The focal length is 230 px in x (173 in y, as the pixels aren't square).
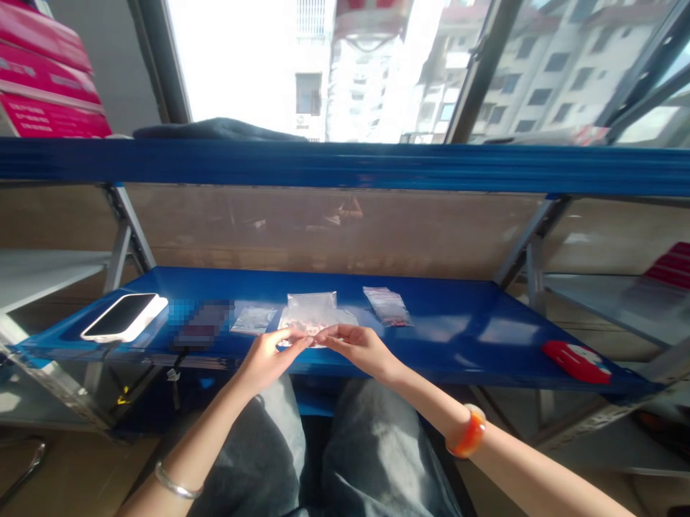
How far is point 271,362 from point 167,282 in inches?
28.26

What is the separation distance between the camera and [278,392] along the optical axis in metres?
0.402

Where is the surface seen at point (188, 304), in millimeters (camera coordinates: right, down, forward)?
(-370, 145, 491)

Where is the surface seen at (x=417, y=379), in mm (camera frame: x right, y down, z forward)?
(79, 183, 275)

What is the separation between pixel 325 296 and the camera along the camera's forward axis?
0.324 metres

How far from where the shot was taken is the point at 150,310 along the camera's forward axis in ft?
1.405

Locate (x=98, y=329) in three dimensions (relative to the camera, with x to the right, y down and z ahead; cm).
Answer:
(-49.7, 19.1, 38.8)

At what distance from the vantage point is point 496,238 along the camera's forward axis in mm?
1219

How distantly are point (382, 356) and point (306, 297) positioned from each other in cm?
13.2

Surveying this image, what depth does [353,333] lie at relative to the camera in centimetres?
32.5

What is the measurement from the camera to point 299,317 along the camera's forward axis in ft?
1.666

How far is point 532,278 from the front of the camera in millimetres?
699

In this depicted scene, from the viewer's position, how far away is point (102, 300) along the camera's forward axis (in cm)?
49.4

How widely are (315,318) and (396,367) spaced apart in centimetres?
25.8

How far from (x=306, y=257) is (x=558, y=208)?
40.78 inches

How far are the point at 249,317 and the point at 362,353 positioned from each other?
298mm

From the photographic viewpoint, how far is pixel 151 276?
673 millimetres

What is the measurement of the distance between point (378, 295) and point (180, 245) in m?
1.191
